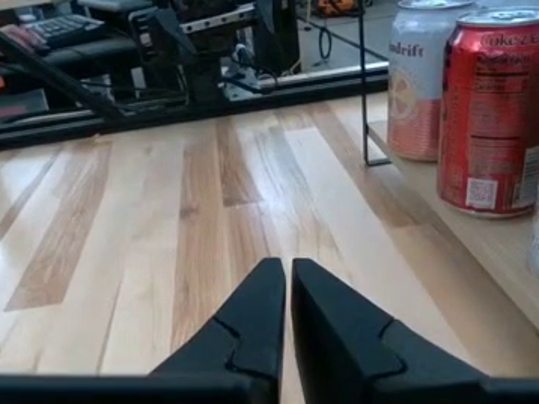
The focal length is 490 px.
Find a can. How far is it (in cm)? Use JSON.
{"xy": [502, 47], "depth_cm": 26.5}
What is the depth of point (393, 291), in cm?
33.4
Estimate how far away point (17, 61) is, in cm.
73.3
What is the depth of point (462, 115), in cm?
29.4
